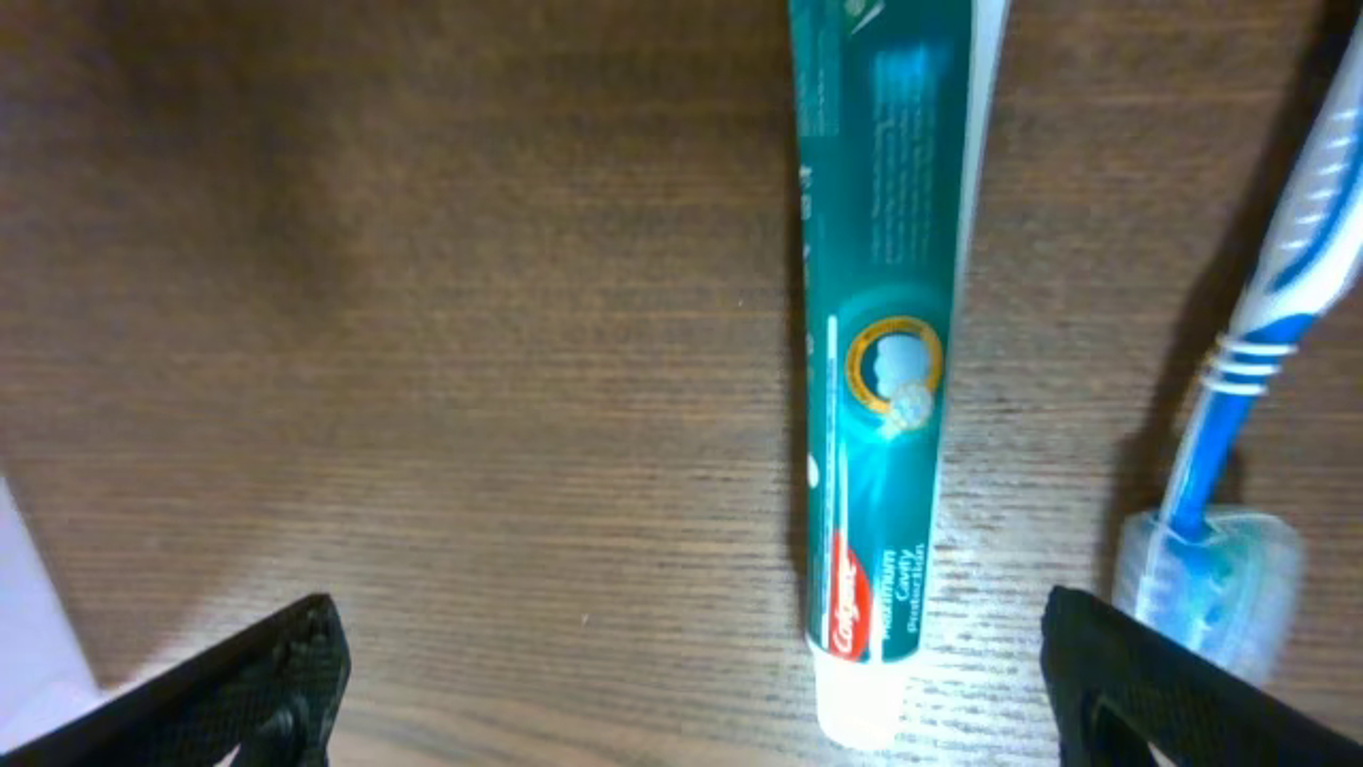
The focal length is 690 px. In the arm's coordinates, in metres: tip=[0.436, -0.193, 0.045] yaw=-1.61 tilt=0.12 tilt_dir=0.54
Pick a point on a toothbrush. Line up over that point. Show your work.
Toothbrush: pixel (1208, 563)
Spot straight below the gripper: (691, 484)
Gap right in the picture ≈ 0.088 m
Gap up in the picture ≈ -0.003 m
Picture right, in the arm's axes = (cos(yaw), sin(yaw)) = (cos(-1.61), sin(-1.61)) = (-0.039, -0.999)
Picture up, in the arm's axes = (-sin(yaw), cos(yaw)) = (0.999, -0.039)
Move = gap right * picture right + gap up * picture up = 0.088 * (-0.039, -0.999) + (-0.003) * (0.999, -0.039) = (-0.006, -0.088) m
New position = tip + move = (0.436, -0.193) + (-0.006, -0.088) = (0.430, -0.281) m
Distance to move = sqrt((-0.006)^2 + (-0.088)^2) = 0.088 m
Lined up already (within 0.02 m)? 0.088 >= 0.02, so no
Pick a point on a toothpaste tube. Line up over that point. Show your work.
Toothpaste tube: pixel (897, 56)
Spot straight below the gripper: (691, 484)
Gap right in the picture ≈ 0.029 m
Gap up in the picture ≈ 0.076 m
Picture right, in the arm's axes = (cos(yaw), sin(yaw)) = (cos(-1.61), sin(-1.61)) = (-0.039, -0.999)
Picture up, in the arm's axes = (-sin(yaw), cos(yaw)) = (0.999, -0.039)
Move = gap right * picture right + gap up * picture up = 0.029 * (-0.039, -0.999) + 0.076 * (0.999, -0.039) = (0.075, -0.032) m
New position = tip + move = (0.436, -0.193) + (0.075, -0.032) = (0.511, -0.225) m
Distance to move = sqrt(0.075^2 + (-0.032)^2) = 0.082 m
Lined up already (within 0.02 m)? 0.082 >= 0.02, so no
